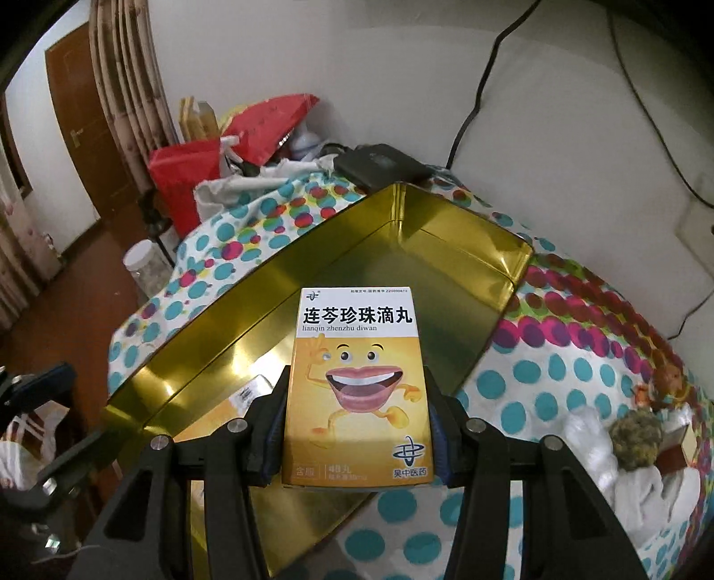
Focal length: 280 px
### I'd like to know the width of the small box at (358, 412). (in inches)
Somewhere near 2.0 in.

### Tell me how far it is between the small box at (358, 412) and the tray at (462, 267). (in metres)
Roughly 0.201 m in a straight line.

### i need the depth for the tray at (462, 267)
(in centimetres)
Estimated at 24.8 cm.

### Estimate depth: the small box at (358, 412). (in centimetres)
Around 9.0 cm.

